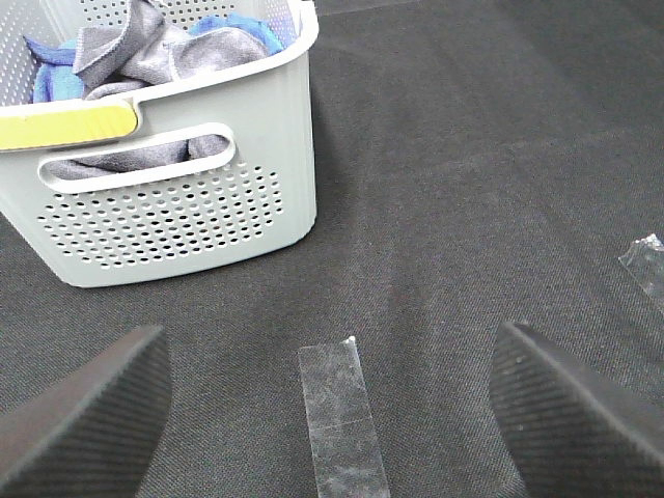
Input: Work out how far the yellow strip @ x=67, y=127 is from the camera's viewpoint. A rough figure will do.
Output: 290 mm.
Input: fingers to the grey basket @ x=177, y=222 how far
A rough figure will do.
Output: 286 mm.
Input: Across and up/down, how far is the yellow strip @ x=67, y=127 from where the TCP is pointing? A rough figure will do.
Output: Left by 144 mm, up by 22 mm.
